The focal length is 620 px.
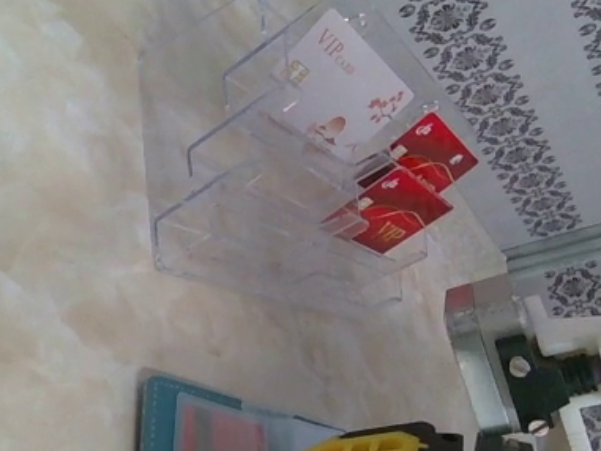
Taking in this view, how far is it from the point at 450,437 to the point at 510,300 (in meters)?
0.085

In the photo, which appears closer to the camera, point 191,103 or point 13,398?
point 13,398

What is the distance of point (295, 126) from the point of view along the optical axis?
274 millimetres

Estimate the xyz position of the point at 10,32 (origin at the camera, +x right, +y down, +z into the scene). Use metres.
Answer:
(-0.106, -0.071, 0.225)

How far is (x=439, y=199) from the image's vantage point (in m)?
0.372

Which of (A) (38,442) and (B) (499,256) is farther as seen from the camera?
(B) (499,256)

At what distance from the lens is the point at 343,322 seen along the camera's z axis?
0.393 m

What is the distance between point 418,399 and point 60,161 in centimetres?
33.6

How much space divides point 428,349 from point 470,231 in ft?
0.936

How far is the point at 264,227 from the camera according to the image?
0.342 meters

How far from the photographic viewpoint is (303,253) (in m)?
0.372

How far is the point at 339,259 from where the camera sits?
0.416 meters

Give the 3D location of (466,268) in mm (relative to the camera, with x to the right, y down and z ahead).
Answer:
(181, 49, 699)

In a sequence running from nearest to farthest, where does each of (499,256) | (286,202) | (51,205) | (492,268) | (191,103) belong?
(51,205), (191,103), (286,202), (492,268), (499,256)

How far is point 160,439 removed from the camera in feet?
0.712

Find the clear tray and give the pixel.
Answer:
(202, 196)

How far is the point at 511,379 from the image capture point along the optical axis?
17.6 cm

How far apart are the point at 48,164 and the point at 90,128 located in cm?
3.1
